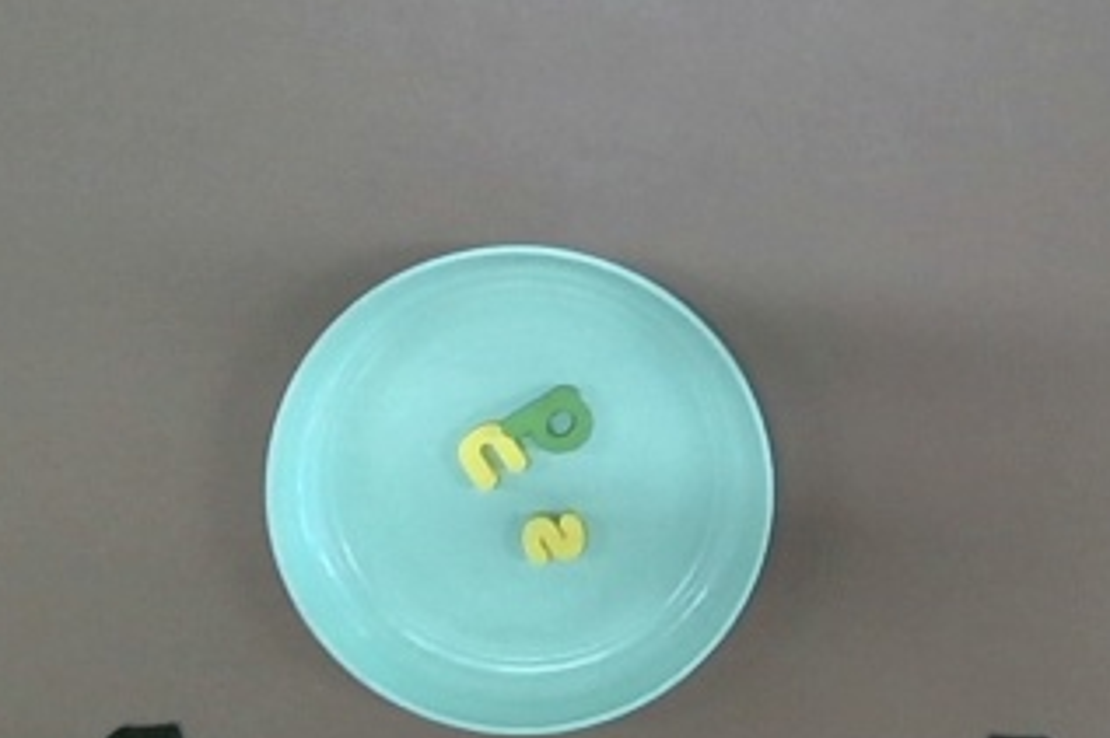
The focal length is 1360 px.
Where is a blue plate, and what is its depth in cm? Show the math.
Pixel: (505, 410)
Edge pixels: (267, 491), (772, 491)
Size in pixels = 772 - 267 = 505 px
Real size ≈ 19.9 cm
Distance = focal length * real size / size in pixels = 1360 * 19.9 / 505 = 53.6 cm
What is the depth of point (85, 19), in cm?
53.0
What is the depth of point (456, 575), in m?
0.558
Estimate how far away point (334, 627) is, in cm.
54.1
